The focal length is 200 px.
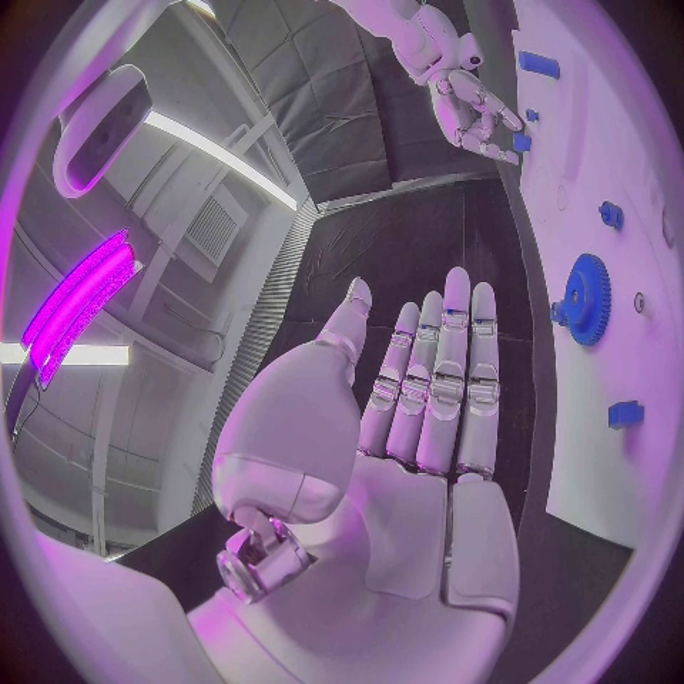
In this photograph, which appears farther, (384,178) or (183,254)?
(183,254)

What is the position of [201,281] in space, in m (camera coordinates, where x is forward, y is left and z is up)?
(1.578, 1.430, 0.519)

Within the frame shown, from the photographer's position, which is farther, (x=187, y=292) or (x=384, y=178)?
(x=187, y=292)

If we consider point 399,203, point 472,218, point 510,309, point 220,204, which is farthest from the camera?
point 220,204

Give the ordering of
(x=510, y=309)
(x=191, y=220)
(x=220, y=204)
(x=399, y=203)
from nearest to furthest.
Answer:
1. (x=510, y=309)
2. (x=399, y=203)
3. (x=191, y=220)
4. (x=220, y=204)

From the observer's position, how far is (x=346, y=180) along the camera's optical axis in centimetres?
115.3

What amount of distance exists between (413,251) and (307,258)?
2.614ft

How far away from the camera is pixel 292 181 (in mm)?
2048

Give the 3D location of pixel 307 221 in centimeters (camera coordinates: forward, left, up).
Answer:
(161.8, 34.5, 92.2)

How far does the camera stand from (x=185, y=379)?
1470 millimetres

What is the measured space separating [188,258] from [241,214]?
687mm

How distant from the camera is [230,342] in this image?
159.0 centimetres

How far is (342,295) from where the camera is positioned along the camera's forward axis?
3.361ft

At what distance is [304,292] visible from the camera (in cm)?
122.7

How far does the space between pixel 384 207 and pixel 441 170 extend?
45.7 centimetres

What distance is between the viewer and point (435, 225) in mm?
847

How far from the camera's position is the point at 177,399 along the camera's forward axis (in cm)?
138.5

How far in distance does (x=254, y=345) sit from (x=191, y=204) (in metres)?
1.22

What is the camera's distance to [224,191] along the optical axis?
152.0 centimetres

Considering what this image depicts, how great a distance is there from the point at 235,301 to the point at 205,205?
0.86 metres

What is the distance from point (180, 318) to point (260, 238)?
1.11m

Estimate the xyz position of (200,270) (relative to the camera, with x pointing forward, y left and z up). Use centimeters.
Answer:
(153.9, 142.8, 60.4)
